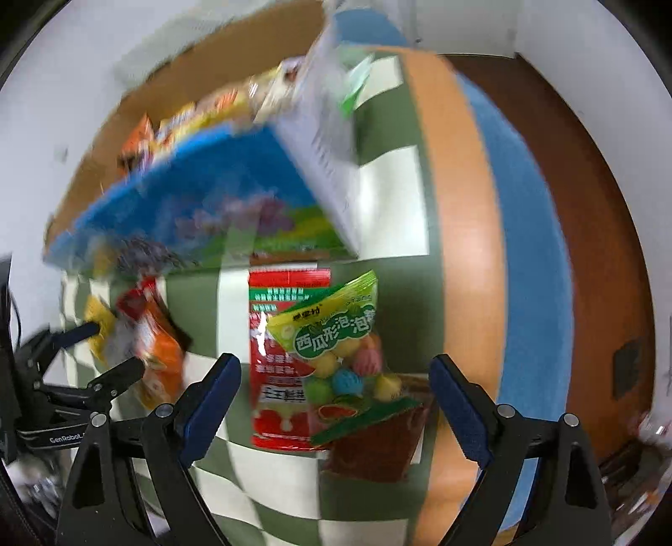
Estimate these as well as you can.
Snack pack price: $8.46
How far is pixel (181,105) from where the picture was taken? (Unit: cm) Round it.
24 cm.
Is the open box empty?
No, it has packets in it.
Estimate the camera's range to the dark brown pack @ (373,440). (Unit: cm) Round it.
15 cm.
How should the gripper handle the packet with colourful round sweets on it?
Grip it gently without crushing it.
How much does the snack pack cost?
The snack pack costs $8.46.
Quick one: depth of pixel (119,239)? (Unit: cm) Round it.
14 cm.
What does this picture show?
A two-fingered gripper is held above snack packets lying on a green and white checked surface, with an open box of more packets behind them.
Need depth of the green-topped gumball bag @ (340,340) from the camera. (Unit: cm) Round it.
17 cm.
